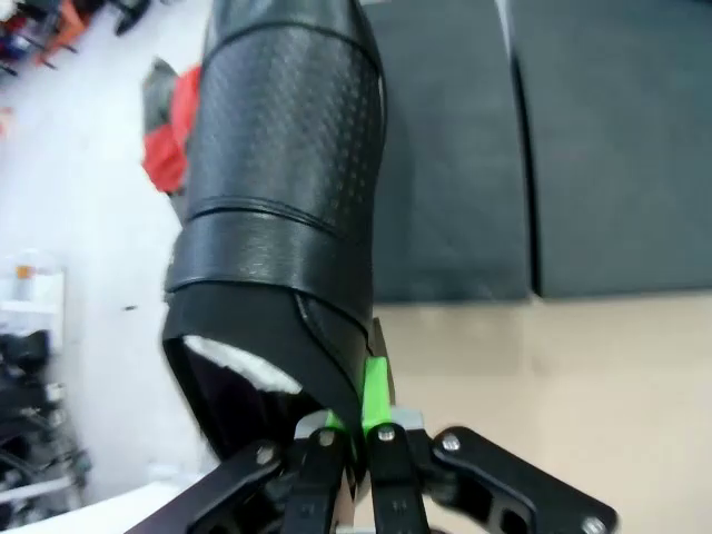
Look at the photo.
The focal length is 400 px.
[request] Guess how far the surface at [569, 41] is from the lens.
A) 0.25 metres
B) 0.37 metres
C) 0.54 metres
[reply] A
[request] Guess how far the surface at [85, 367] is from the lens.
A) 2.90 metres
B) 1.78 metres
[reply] B
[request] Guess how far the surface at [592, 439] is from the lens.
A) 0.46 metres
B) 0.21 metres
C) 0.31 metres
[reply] C
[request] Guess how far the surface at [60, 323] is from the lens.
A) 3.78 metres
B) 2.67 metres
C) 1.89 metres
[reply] C
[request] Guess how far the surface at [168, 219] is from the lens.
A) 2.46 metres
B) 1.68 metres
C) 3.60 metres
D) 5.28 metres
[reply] B
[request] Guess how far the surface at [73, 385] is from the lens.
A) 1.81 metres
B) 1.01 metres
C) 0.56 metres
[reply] A
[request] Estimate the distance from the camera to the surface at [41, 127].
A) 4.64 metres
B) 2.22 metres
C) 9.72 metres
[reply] B
